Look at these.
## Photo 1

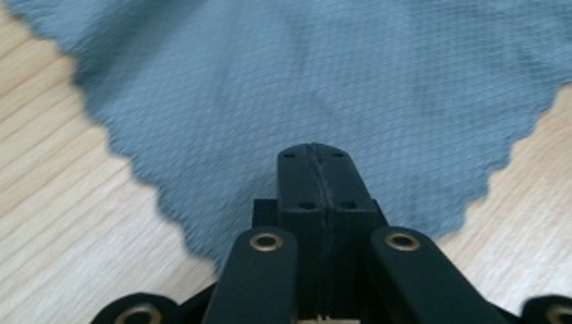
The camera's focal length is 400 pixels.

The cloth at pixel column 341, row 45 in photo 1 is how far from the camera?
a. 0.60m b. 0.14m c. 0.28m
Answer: b
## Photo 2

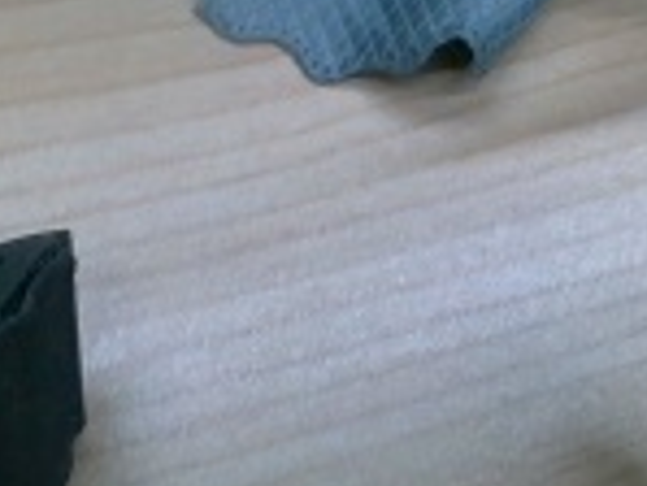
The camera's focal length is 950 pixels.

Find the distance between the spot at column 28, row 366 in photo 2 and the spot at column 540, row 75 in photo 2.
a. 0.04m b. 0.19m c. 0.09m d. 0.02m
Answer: c
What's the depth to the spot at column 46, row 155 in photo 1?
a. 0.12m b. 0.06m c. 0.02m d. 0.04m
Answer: a
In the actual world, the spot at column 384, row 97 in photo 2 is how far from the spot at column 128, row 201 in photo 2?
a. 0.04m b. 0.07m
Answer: a
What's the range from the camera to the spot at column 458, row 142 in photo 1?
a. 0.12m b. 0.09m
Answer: a
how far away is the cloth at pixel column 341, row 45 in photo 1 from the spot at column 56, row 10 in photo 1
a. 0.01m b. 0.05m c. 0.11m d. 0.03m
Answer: c
